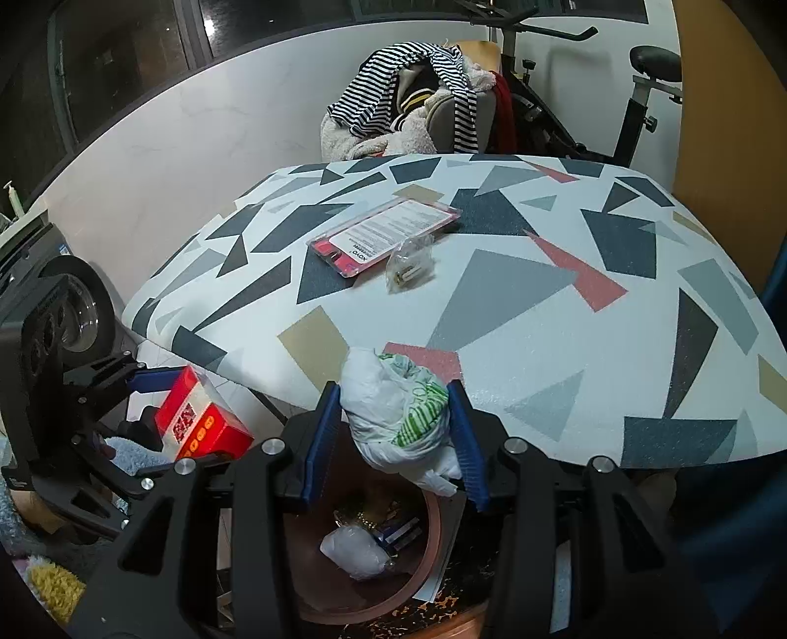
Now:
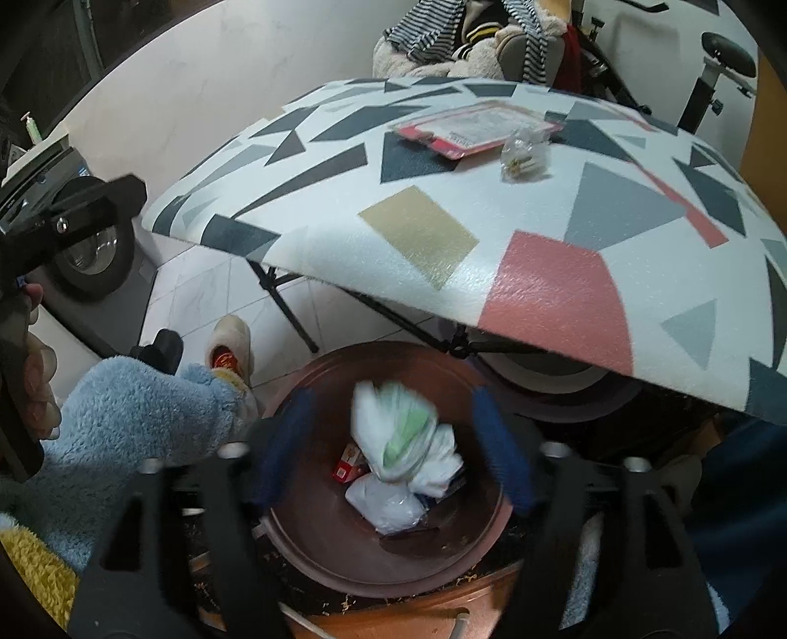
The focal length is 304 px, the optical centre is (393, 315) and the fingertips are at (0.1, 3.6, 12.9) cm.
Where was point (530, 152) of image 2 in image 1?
[408, 263]
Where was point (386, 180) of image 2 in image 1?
[301, 300]
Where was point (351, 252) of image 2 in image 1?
[272, 371]
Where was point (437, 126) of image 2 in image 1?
[347, 236]
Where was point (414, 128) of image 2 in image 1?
[328, 241]
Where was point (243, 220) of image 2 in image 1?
[201, 335]
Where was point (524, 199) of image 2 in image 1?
[402, 309]
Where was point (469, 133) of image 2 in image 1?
[369, 245]
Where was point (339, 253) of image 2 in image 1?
[265, 372]
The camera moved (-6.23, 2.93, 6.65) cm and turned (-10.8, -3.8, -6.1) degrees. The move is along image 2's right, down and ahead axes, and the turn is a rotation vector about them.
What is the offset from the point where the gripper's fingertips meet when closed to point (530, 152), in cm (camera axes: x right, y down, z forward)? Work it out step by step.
Same point in image 1: (408, 263)
Lens distortion: too large to triangulate
Depth by eye ≈ 19.6 cm
Right of the camera ≈ 10.7 cm
Down from the camera ≈ -12.8 cm
Offset = (right, down, depth) − fingertips = (10.7, -12.8, 19.6) − (0.1, 3.6, 12.9) = (10.6, -16.4, 6.7) cm
Between the fingers? no
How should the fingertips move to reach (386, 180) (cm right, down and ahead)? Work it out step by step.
Same point in image 1: (301, 300)
Lens distortion: small
With the camera's turn undone = (301, 300) rotated by (10.8, 3.8, 6.1) degrees = (325, 233)
Parallax in x = 325 − 386 = -61 px
Pixels from centre = 325 − 393 = -68 px
Depth = (focal length × move right − pixels from centre × move ahead) / parallax = (304 × (-6.23) − (-68) × 6.65) / (-61) = (-1893.92 − (-452.2)) / (-61) = -1441.72 / (-61) = 23.6 cm
Right of the camera ≈ -0.6 cm
Down from the camera ≈ -11.3 cm
Offset = (right, down, depth) − fingertips = (-0.6, -11.3, 23.6) − (0.1, 3.6, 12.9) = (-0.7, -14.9, 10.7) cm
Between the fingers? no
